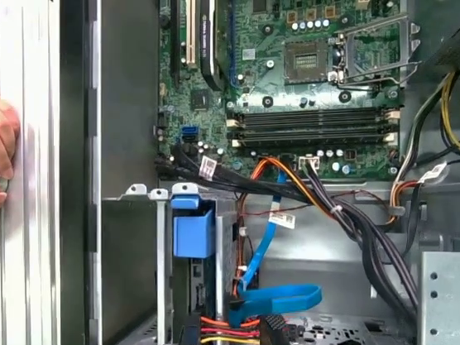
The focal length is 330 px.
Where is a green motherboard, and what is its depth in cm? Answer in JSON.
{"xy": [275, 99], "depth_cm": 33.8}
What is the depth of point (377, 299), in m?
0.332
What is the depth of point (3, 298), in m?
0.448
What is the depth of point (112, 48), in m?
0.242
